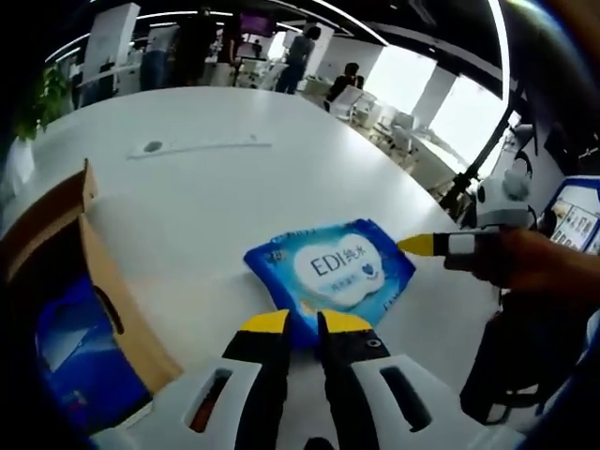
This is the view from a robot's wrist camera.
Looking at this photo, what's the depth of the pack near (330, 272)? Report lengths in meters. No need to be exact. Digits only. 0.18
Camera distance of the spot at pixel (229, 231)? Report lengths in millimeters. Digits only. 218
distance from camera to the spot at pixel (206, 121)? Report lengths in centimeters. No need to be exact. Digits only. 39
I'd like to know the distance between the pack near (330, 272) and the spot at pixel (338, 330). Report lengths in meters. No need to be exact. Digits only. 0.10
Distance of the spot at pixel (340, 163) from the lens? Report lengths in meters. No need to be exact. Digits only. 0.44
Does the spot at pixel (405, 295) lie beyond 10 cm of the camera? Yes.
